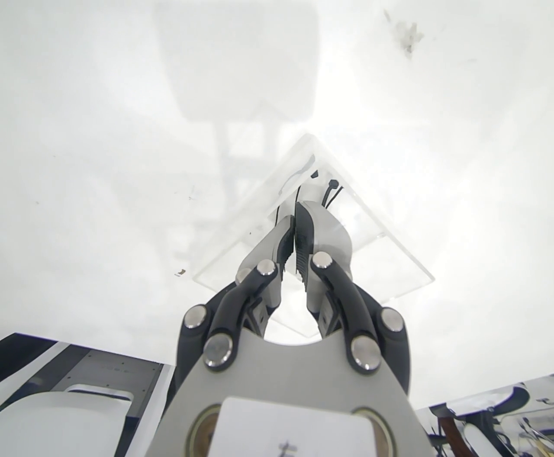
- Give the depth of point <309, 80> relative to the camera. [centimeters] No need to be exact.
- Approx. 9 centimeters
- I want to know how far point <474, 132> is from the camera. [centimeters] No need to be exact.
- Approx. 10 centimeters
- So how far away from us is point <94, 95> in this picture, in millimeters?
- Approx. 93 millimeters
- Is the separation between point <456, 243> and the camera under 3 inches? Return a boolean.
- False
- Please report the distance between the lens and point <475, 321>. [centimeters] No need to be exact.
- Approx. 21 centimeters
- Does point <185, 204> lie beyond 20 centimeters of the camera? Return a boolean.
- False
